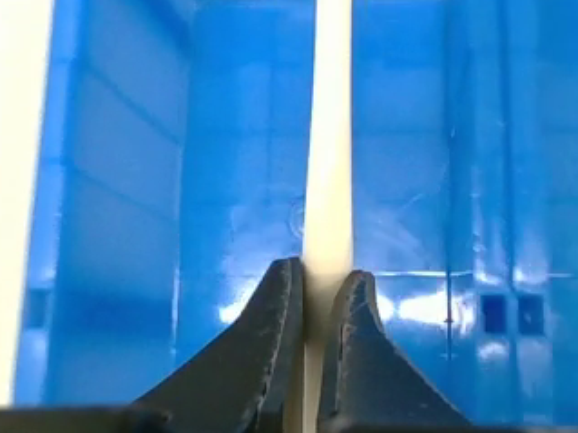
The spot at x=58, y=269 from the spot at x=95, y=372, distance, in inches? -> About 1.8 in.
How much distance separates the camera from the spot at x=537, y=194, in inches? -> About 8.2 in.
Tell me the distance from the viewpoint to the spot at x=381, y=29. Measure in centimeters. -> About 34.1 cm.
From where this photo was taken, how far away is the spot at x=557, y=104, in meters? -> About 0.320 m.
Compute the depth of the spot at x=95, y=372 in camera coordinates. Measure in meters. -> About 0.255 m.
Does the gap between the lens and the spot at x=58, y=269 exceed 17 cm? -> Yes.
